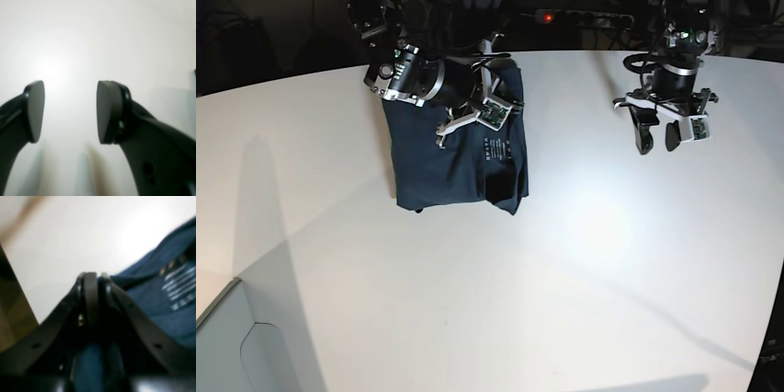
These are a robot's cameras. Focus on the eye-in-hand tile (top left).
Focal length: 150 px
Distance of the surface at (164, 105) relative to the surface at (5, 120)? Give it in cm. Straight line: 19.1 centimetres.
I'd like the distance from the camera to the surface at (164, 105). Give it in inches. It's 8.1 inches away.
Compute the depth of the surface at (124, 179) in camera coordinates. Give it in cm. About 16.4 centimetres from the camera.
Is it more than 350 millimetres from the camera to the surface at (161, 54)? No.
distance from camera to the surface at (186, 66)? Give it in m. 0.236 metres or so.
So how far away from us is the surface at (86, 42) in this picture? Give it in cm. About 21.7 centimetres.
